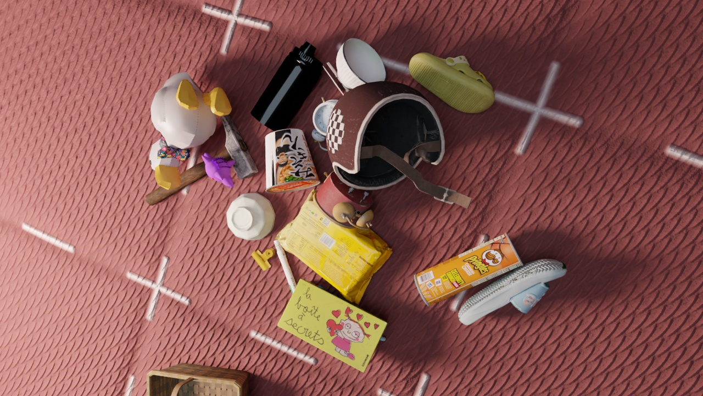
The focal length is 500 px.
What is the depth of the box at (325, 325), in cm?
113.3
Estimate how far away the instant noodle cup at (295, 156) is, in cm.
112.8
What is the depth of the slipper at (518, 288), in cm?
104.4
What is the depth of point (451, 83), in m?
1.01
